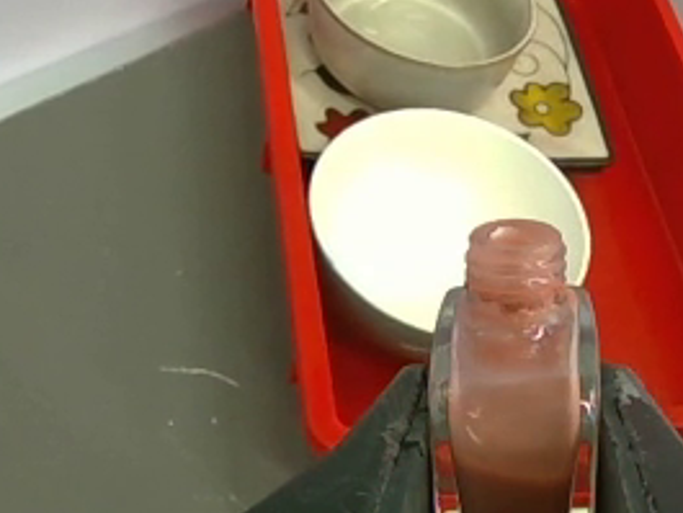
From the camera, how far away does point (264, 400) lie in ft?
1.790

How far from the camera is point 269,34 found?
60.0 cm

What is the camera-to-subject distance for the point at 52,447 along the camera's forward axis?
513 mm

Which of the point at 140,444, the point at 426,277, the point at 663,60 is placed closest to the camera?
the point at 140,444

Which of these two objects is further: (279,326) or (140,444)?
(279,326)

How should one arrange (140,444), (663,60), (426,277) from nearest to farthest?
(140,444), (426,277), (663,60)

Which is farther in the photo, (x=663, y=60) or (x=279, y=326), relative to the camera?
(x=663, y=60)

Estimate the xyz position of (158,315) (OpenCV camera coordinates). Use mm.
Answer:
(-96, 32, 566)

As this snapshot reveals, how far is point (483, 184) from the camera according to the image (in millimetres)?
589

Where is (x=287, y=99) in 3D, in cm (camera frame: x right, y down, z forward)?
(-2.8, -8.7, 57.0)

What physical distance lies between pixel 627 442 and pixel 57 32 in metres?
0.615

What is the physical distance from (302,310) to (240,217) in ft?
0.459

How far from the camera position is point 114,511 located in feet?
1.638

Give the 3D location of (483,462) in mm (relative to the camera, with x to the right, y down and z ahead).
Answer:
(16, 24, 116)

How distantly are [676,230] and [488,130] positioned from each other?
164 mm

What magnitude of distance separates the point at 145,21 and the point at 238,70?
0.075 metres

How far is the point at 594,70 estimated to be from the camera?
745mm

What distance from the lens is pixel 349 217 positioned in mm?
557

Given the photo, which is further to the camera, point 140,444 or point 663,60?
point 663,60

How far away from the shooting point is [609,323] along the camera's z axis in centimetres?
60.8

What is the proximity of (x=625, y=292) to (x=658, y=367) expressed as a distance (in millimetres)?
55

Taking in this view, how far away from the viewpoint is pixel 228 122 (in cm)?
65.7
